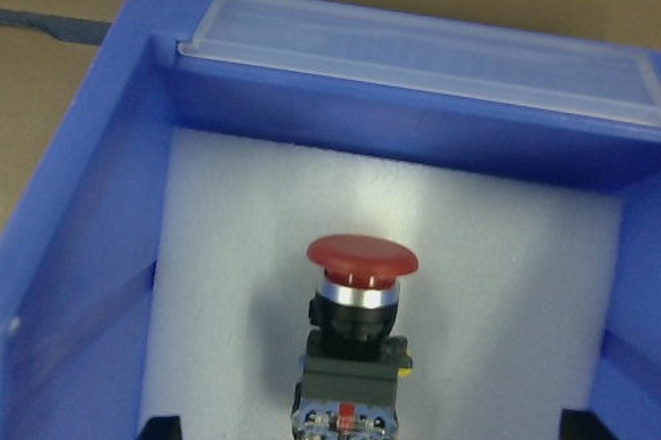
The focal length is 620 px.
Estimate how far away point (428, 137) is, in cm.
21.1
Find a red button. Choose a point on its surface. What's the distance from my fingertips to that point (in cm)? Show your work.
Where the fingertips would meet: at (367, 430), depth ≈ 16.0 cm
Red button: at (355, 259), depth ≈ 20.1 cm
Forward = object depth - fingertip depth = 20.1 - 16.0 = 4.1 cm
Right of the fingertips ≈ -0.1 cm
Down from the fingertips ≈ -4.1 cm
Total distance = √(forward² + right² + down²) = √(4.1² + (-0.1)² + (-4.1)²) = 5.8 cm
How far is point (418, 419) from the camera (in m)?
0.242
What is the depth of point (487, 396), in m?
0.240
